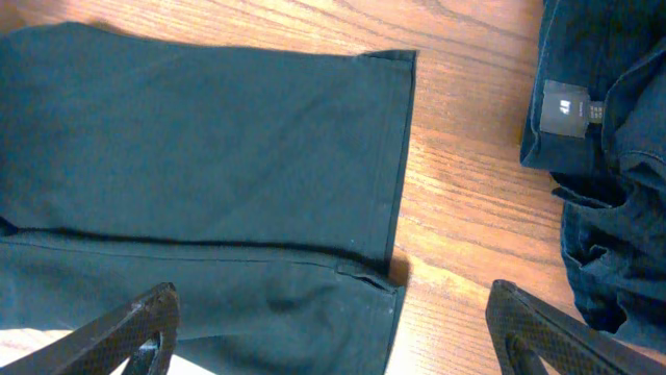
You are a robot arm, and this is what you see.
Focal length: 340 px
- distance left right from fingers to the small grey tag at 567,108?
- About 164 millimetres right.
- What is the remaining forward travel for the fingers to reach the small grey tag at 567,108?
- I'd say 163 millimetres.
